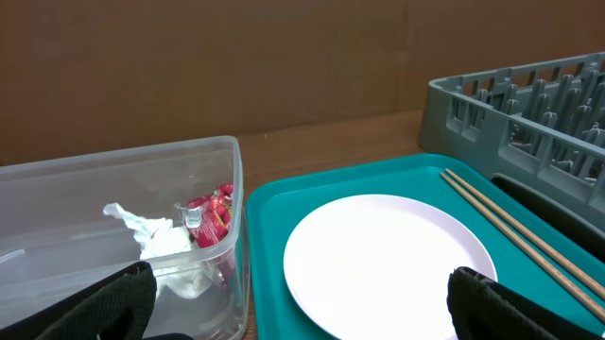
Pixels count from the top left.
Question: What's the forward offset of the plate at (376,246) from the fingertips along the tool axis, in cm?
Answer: 17.7 centimeters

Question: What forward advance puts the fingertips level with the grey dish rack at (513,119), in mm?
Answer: 260 millimeters

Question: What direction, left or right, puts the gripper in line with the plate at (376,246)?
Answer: Right

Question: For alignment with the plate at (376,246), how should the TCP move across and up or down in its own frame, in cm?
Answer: Right by 7.5 centimeters and down by 13.4 centimeters

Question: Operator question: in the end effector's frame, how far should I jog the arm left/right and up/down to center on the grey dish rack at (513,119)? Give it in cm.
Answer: Right by 23.4 centimeters and down by 2.6 centimeters

